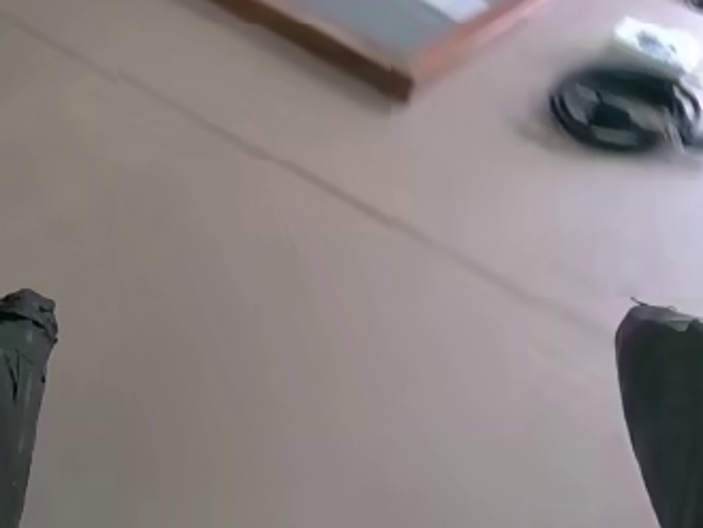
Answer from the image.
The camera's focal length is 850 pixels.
Query: Distance from camera to pixel (548, 163): does it exceed 0.2 metres? (yes/no)
Result: Yes
Query: Is the separation between pixel (503, 26) and the camera under 0.3 metres? (yes/no)
Result: No
Query: Please tell me the depth of pixel (165, 133) as seen from the camera. [meters]
Result: About 0.350 metres from the camera.
Query: Depth to pixel (413, 227), please. [meters]
Result: Somewhere near 0.337 metres.
Query: What distance is there between pixel (199, 37) and pixel (165, 133)? [meters]
Result: Roughly 0.085 metres in a straight line.
